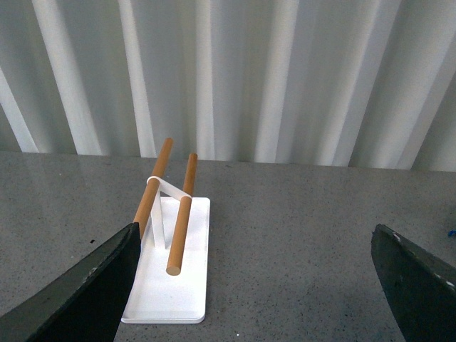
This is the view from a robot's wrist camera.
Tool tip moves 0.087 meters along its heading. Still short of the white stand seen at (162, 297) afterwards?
Yes
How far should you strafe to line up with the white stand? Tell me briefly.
Looks like 0.096 meters left.
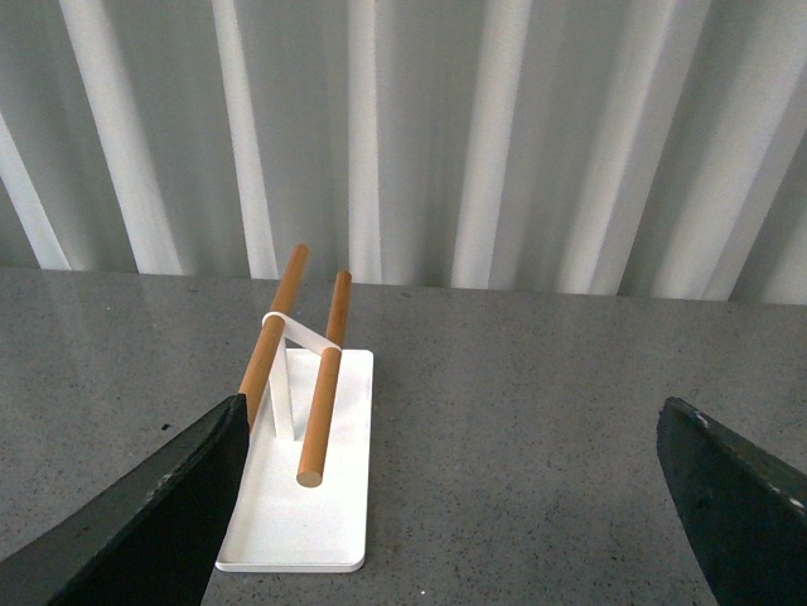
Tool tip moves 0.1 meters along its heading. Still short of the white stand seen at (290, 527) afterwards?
Yes
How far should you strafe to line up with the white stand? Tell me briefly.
Looks like 0.094 meters left.
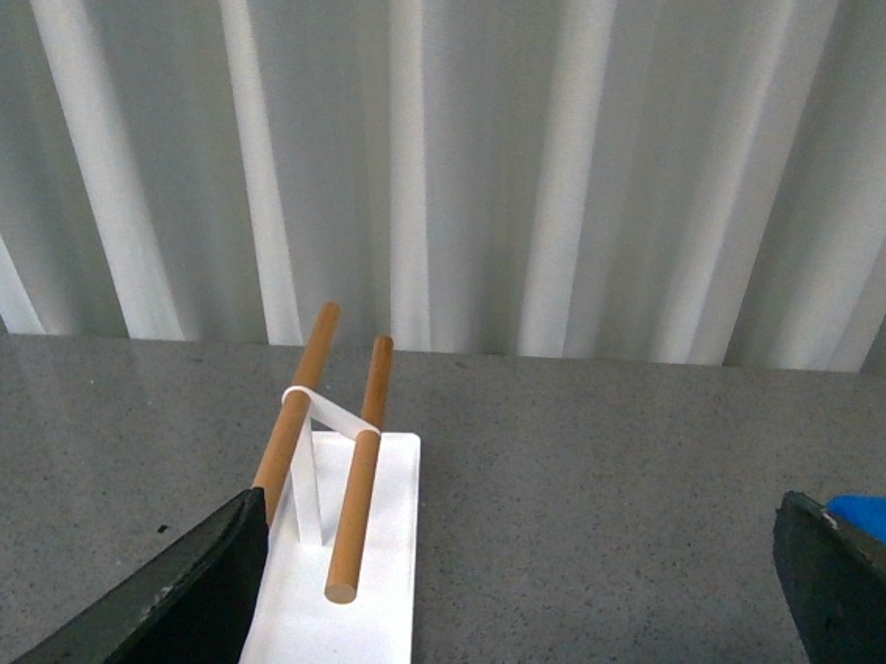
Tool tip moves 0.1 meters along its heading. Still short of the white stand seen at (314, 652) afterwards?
Yes
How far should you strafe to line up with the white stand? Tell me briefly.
Looks like 0.096 meters left.
